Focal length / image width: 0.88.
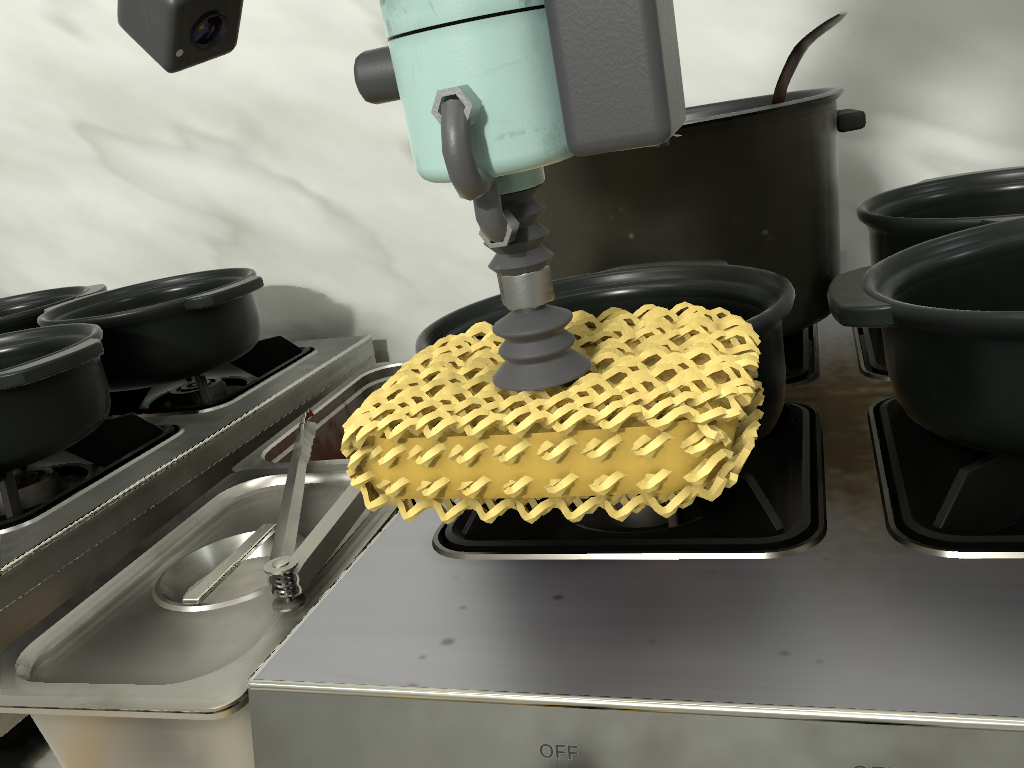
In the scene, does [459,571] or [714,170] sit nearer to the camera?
[459,571]

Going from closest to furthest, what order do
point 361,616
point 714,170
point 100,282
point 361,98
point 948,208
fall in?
point 361,616
point 714,170
point 948,208
point 361,98
point 100,282

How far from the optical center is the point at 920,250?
475 millimetres

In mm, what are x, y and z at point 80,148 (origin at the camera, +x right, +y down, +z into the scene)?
(-485, -265, 1013)

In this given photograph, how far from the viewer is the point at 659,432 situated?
0.196 metres

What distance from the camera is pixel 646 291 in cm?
53.5

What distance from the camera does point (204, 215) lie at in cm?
99.4

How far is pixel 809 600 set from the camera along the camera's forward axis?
35.0 centimetres

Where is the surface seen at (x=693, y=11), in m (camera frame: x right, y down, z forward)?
(0.158, -0.323, 0.783)

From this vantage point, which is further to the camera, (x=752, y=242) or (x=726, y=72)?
(x=726, y=72)

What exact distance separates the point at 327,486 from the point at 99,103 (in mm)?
616

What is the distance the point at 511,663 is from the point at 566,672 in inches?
0.91

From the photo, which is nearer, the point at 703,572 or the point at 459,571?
the point at 703,572

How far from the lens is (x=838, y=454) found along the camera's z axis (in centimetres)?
47.2

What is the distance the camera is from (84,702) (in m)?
0.404

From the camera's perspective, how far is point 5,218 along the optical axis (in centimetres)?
107.7

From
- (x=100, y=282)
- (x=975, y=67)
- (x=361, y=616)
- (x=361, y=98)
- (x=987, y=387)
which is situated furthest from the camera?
(x=100, y=282)

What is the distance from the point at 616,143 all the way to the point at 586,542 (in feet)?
0.869

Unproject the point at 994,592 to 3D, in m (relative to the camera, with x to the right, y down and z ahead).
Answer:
(0.179, 0.077, 0.335)

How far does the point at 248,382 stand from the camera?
88.5 cm

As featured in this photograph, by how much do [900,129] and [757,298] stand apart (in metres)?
0.399

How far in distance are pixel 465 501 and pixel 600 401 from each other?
0.041 metres

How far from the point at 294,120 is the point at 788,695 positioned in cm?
79.4
